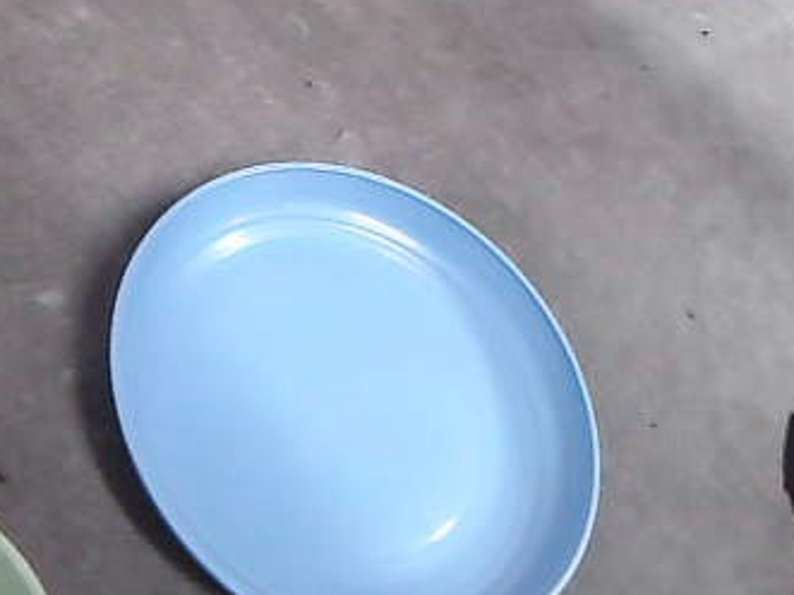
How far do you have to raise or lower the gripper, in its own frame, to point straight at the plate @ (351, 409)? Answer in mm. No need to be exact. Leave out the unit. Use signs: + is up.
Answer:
-159
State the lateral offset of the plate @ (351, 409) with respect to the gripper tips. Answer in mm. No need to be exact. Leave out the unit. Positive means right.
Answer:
-15
